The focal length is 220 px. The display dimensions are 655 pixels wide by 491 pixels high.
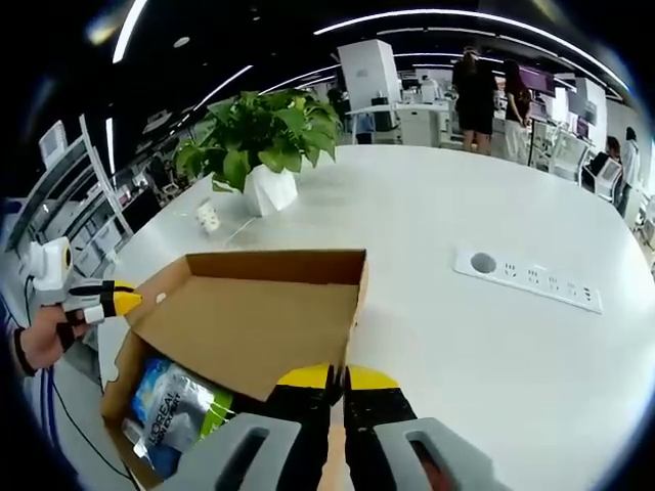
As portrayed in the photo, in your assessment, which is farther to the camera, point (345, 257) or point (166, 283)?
point (166, 283)

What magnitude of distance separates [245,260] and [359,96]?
18.109 ft

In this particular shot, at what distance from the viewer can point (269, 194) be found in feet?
1.516

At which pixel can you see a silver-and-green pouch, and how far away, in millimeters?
(180, 410), 120 millimeters

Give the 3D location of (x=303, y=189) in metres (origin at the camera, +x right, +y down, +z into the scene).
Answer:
(-0.092, -0.204, 0.570)

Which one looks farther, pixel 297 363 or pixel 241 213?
pixel 241 213

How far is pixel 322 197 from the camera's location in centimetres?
50.3

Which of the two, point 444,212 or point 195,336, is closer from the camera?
point 195,336

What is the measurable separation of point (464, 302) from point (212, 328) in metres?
0.289

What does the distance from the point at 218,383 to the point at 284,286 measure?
13.2 centimetres

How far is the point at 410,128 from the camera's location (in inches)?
92.98

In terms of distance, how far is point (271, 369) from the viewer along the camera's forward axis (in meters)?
0.146

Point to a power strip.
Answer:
[527, 278]

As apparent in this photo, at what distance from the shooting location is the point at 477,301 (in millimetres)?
225

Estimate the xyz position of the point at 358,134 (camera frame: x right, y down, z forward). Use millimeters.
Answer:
(411, -2398, 3499)

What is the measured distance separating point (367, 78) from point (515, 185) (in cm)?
522.5

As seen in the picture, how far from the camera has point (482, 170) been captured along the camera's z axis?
1.603ft

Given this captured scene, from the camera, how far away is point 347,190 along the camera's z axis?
50.6 centimetres

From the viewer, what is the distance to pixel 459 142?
6.721 feet
